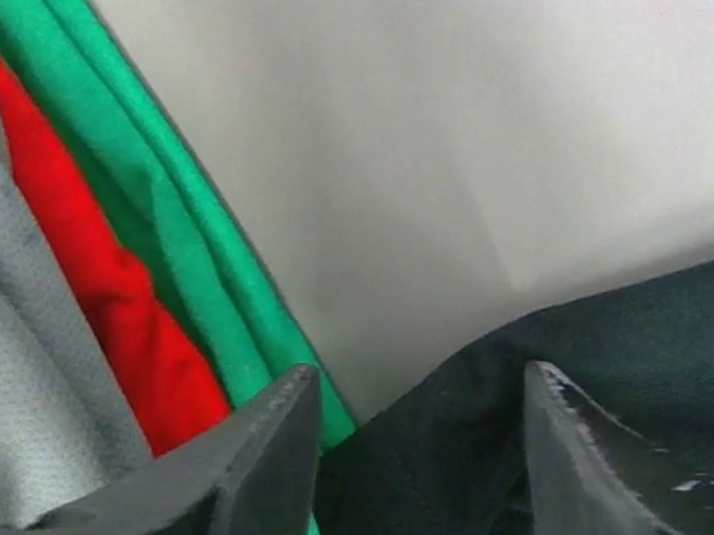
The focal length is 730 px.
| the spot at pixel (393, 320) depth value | 16.0cm |
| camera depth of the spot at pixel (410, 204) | 14.6cm |
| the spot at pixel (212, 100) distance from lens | 15.8cm |
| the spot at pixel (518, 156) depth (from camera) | 13.2cm |
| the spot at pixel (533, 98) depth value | 12.6cm |
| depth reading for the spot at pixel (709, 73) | 11.2cm |
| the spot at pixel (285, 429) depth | 11.2cm |
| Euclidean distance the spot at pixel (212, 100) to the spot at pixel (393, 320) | 6.1cm |
